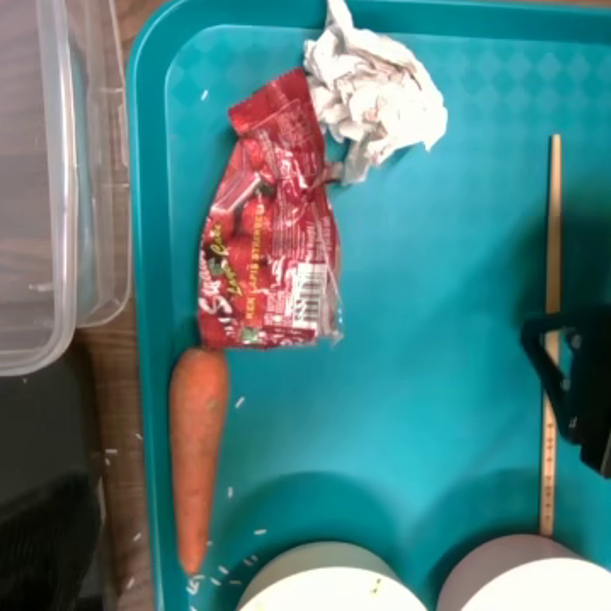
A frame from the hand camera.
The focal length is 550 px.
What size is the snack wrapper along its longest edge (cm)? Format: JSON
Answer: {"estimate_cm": 13.1}
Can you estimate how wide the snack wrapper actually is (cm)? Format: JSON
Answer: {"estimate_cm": 5.8}
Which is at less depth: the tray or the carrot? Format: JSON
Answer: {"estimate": "carrot"}
